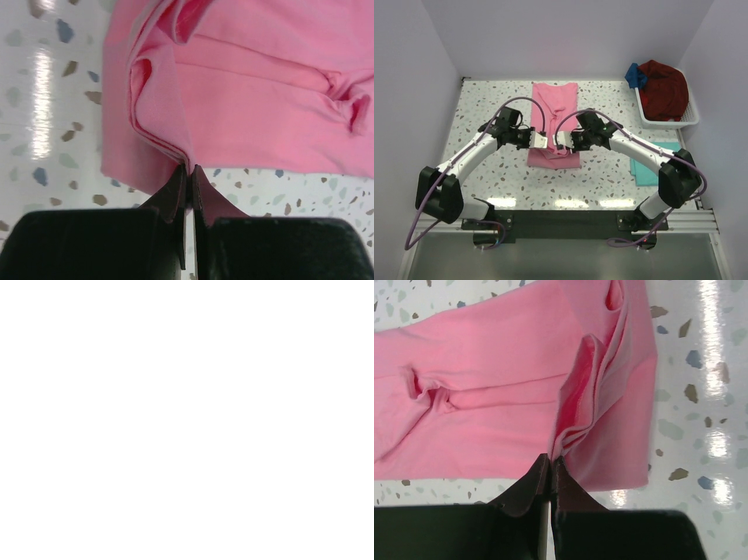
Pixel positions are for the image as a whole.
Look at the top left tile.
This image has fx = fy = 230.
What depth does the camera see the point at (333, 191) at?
358 millimeters
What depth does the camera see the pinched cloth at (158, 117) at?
149 millimeters
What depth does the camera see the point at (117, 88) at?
203 millimeters
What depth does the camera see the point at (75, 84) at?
207 millimeters
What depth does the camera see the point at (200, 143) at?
254 millimeters
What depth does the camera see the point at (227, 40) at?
236 millimeters
